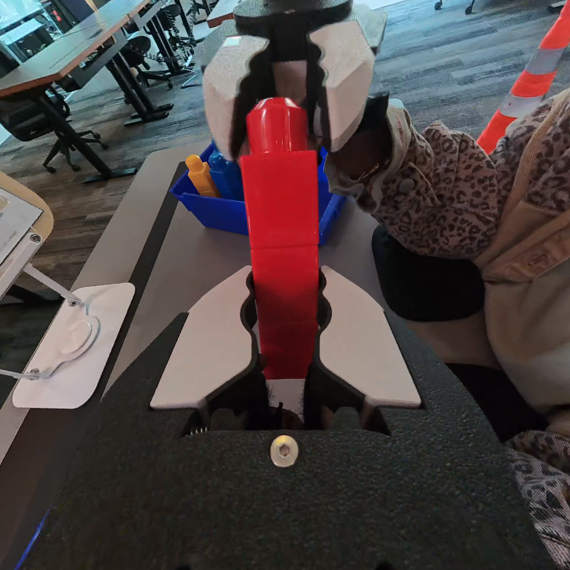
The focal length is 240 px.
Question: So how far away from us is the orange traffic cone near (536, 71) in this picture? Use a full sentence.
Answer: Seen from the camera, the orange traffic cone near (536, 71) lies at a depth of 0.801 m.

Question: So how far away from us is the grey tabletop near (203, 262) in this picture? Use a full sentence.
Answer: Seen from the camera, the grey tabletop near (203, 262) lies at a depth of 0.471 m.

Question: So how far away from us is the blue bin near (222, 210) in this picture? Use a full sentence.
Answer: Seen from the camera, the blue bin near (222, 210) lies at a depth of 0.423 m.

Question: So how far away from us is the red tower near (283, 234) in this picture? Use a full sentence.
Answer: Seen from the camera, the red tower near (283, 234) lies at a depth of 0.106 m.

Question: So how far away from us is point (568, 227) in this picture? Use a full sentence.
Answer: Seen from the camera, point (568, 227) lies at a depth of 0.232 m.

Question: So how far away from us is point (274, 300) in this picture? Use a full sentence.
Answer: Seen from the camera, point (274, 300) lies at a depth of 0.119 m.

